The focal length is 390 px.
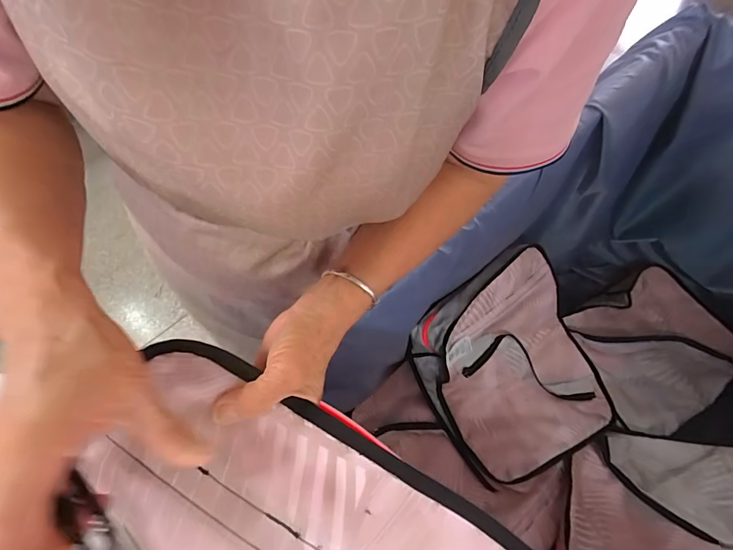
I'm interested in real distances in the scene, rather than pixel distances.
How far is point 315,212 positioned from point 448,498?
21.9 cm

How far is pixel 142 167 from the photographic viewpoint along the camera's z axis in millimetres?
246

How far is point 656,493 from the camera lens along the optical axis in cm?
78.8

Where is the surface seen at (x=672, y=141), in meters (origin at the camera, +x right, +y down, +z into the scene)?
(0.664, -0.290, 0.843)

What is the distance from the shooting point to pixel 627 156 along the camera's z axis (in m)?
0.768

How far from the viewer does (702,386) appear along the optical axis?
0.935 meters

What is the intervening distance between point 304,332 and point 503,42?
21.8 centimetres

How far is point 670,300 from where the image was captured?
1.080m

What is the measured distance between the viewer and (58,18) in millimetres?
153

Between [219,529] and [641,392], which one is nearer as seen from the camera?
[219,529]

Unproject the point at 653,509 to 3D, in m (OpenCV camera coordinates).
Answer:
(0.576, 0.471, 0.781)

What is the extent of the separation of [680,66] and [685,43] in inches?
1.59

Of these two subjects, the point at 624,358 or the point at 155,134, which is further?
the point at 624,358

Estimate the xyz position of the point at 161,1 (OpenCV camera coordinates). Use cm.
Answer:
(-8.6, -11.5, 16.4)

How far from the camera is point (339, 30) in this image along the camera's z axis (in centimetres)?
17.0

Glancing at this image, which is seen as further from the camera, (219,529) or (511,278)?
(511,278)

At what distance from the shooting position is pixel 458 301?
78.0 centimetres

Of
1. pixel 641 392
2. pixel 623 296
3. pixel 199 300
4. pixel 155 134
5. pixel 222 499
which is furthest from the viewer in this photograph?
pixel 623 296

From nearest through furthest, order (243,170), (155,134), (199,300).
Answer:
(155,134), (243,170), (199,300)

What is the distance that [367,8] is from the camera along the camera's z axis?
16.6 centimetres

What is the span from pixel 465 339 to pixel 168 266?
57.2cm

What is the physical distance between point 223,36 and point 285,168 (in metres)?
0.067

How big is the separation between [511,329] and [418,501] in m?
0.678
